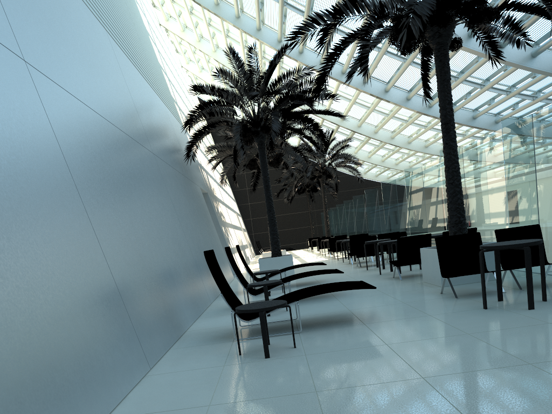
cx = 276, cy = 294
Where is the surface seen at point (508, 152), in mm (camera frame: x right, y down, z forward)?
(3834, -2340, 7764)

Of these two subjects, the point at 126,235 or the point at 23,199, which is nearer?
the point at 23,199

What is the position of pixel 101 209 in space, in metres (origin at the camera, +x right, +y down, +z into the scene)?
(-1.94, -0.94, 5.20)

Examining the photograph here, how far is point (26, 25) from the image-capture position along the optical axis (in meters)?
4.95

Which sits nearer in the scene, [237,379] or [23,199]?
[23,199]

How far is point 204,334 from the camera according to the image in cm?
656

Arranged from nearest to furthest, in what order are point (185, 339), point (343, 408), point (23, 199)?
point (343, 408) < point (23, 199) < point (185, 339)

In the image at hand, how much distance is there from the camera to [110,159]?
248 inches

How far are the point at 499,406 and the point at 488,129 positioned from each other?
19741mm

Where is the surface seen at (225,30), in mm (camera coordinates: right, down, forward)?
(-2370, -12412, 22095)

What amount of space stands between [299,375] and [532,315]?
2.86 m

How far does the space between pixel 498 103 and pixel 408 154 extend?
37.4 ft

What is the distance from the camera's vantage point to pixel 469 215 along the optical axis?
10618mm

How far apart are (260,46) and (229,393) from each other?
66.8 feet

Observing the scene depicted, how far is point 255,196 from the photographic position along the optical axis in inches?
1503

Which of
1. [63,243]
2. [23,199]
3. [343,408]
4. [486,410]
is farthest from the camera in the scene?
[63,243]

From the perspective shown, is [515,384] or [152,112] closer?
[515,384]

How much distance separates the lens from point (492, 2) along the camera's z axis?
1179cm

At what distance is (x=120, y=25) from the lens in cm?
1138

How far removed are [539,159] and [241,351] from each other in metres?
5.98

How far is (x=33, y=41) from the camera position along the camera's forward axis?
4.99m

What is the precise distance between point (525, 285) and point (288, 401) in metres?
5.21

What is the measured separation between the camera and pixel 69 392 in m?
3.22
